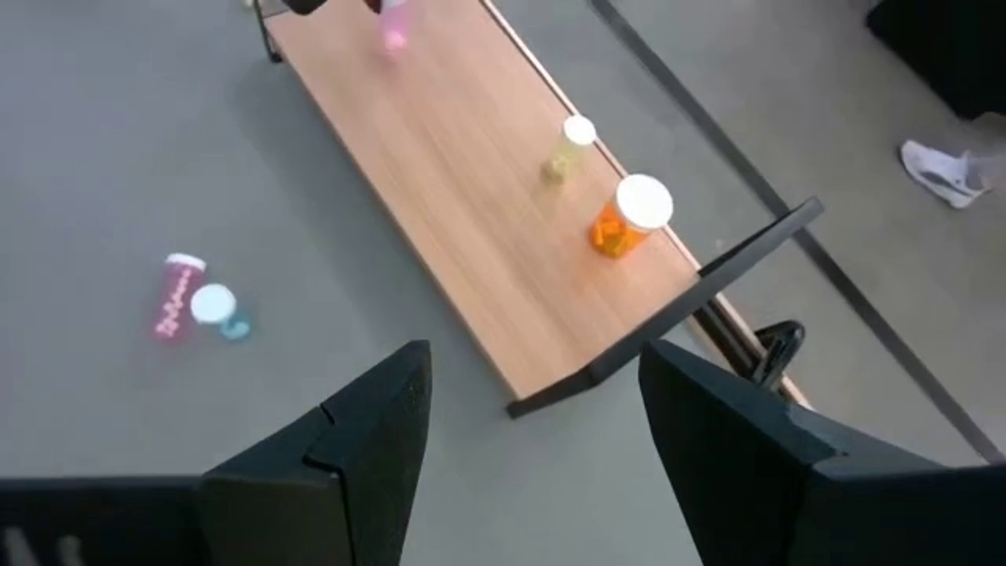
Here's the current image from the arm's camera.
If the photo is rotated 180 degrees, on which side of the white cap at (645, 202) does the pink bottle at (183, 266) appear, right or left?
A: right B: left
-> A
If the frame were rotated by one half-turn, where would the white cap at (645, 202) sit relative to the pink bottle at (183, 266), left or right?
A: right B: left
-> B
